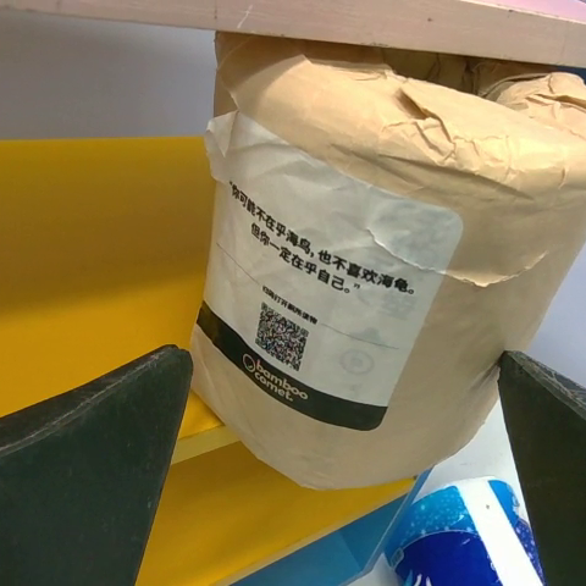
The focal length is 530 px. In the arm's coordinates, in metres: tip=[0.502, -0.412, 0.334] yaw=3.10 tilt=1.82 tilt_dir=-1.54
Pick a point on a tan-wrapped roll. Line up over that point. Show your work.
Tan-wrapped roll: at (410, 194)
Spot straight below the gripper: (341, 359)
Error right in the image ≈ -0.001 m
Error up in the image ≈ -0.022 m (measured in the arm's xy plane; from this camera angle, the point appears above the landing spot)
Image right, in the arm's axes = (cos(yaw), sin(yaw)) = (cos(3.10), sin(3.10)) = (-0.999, 0.042)
Image up, in the arm's axes = (-sin(yaw), cos(yaw)) = (-0.042, -0.999)
Move = error right × image right + error up × image up = -0.001 × (-0.999, 0.042) + (-0.022) × (-0.042, -0.999) = (0.002, 0.022) m
Goal = tip + move = (0.502, -0.412) + (0.002, 0.022) = (0.504, -0.390) m
Distance to move = √(0.002² + 0.022²) = 0.022 m
Lined up already (within 0.02 m)? 0.022 ≥ 0.02, so no
